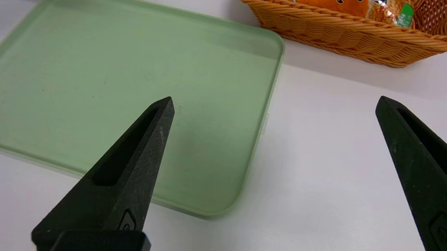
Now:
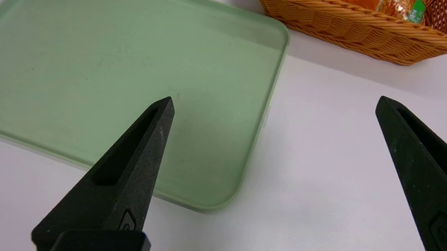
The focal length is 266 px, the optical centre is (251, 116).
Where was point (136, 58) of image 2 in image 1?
[139, 74]
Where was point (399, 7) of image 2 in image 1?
[388, 13]
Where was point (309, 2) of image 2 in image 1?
[299, 13]
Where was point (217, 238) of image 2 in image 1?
[221, 244]
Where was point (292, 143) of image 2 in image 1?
[291, 148]
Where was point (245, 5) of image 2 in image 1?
[241, 19]
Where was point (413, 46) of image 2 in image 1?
[404, 49]
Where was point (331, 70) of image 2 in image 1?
[326, 76]
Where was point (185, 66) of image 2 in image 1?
[185, 79]
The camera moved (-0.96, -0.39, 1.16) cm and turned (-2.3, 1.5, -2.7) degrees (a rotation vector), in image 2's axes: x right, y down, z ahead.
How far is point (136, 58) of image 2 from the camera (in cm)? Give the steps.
Match in image 1: (139, 74)
Lens distortion: small
Without the rotation = (139, 74) rotated by (2.3, -1.5, 2.7) degrees = (132, 57)
Disparity in x = 132 - 136 = -4 px, too small to triangulate
Depth by eye ≈ 34.4 cm
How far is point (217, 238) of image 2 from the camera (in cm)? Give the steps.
Match in image 1: (221, 244)
Lens distortion: small
Without the rotation = (221, 244) rotated by (2.3, -1.5, 2.7) degrees = (209, 230)
Disparity in x = 209 - 217 = -8 px, too small to triangulate
Depth by eye ≈ 26.3 cm
